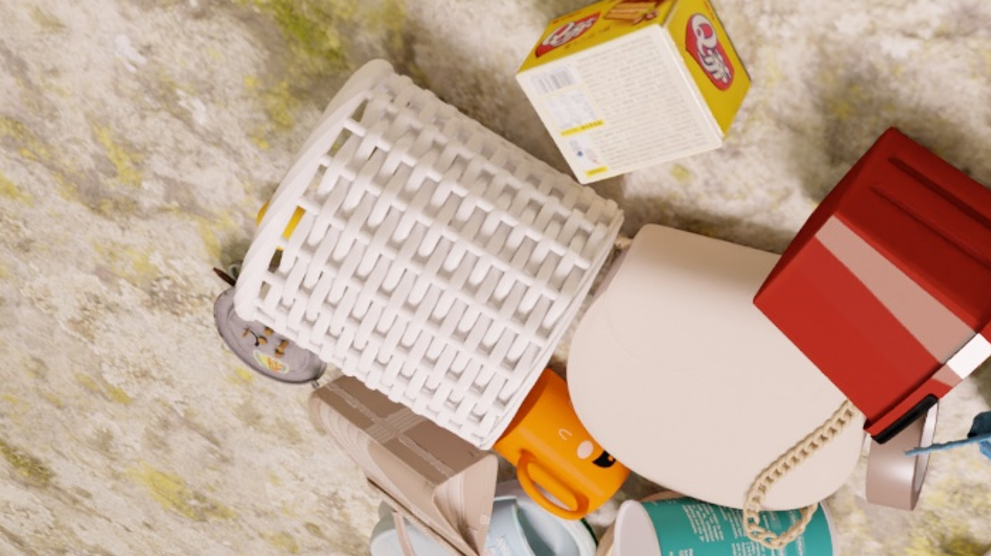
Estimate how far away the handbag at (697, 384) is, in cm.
89.9
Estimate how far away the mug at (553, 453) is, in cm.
103.0
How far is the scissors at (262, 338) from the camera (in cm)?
111.4
